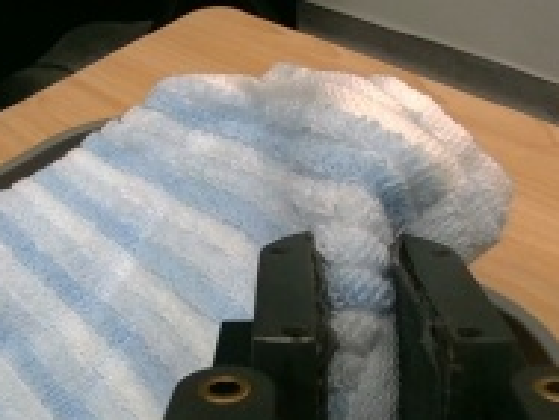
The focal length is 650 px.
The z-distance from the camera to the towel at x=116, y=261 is 0.143 m.
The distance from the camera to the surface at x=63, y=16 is 1.323 m.
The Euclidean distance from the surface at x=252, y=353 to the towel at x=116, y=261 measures 0.075 m.
